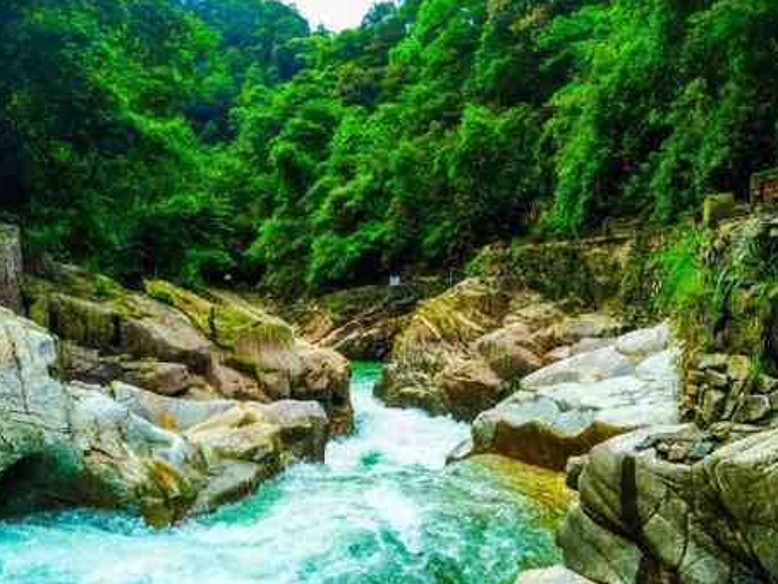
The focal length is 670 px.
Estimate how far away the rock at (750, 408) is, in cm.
396.3
